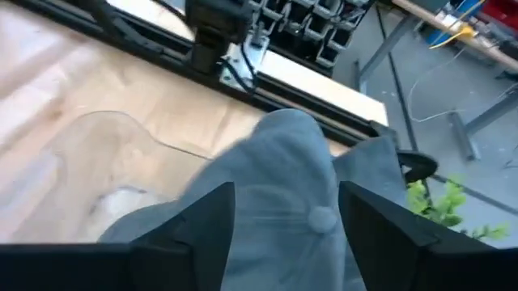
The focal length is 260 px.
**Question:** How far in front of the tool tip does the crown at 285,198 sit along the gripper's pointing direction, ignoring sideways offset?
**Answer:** Approximately 6.6 centimeters.

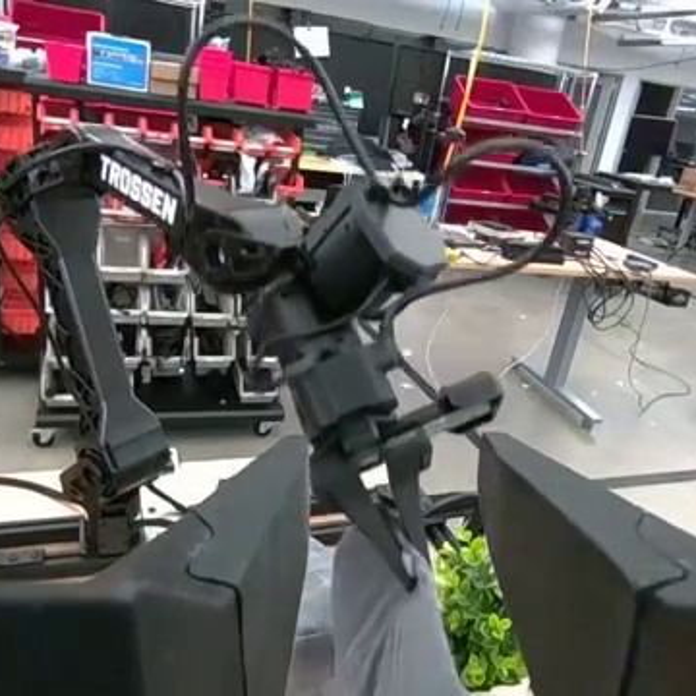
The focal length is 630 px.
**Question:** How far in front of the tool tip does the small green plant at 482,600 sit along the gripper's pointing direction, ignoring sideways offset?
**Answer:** Approximately 29.4 centimeters.

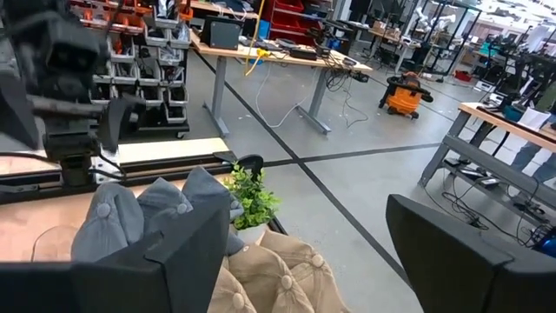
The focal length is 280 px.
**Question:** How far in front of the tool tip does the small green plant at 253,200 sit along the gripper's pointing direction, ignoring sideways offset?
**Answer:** Approximately 36.0 centimeters.

